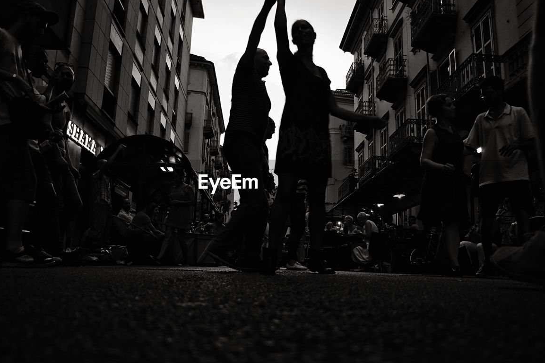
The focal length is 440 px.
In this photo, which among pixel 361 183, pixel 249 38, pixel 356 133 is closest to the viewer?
pixel 249 38

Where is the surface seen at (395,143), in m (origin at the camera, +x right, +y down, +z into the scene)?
(5.04, -1.56, 17.98)

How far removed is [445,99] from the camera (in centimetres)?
441

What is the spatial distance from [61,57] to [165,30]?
11.2 meters

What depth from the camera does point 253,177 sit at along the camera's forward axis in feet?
11.9

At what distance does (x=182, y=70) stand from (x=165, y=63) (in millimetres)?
4607

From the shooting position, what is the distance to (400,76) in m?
18.6

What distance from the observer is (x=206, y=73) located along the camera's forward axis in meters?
35.9

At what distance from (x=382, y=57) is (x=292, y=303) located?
75.5ft

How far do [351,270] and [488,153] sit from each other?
4.97m

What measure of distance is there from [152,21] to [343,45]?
15.4 meters

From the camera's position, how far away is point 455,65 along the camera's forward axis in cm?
1393

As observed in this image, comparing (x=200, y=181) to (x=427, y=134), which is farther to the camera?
(x=200, y=181)

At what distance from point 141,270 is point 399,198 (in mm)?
15422

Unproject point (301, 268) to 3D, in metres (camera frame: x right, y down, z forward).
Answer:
(0.36, 1.06, 5.37)

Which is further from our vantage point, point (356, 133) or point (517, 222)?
point (356, 133)

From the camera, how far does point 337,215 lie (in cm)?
2973

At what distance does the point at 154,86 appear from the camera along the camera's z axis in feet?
65.4

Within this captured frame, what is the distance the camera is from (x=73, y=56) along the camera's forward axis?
11.7m

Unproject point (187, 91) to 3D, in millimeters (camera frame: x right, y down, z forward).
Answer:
(-6654, -7005, 34349)

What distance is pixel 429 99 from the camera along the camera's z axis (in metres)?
4.42

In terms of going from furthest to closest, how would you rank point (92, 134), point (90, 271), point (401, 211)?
point (401, 211) → point (92, 134) → point (90, 271)

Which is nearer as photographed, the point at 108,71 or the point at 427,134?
the point at 427,134
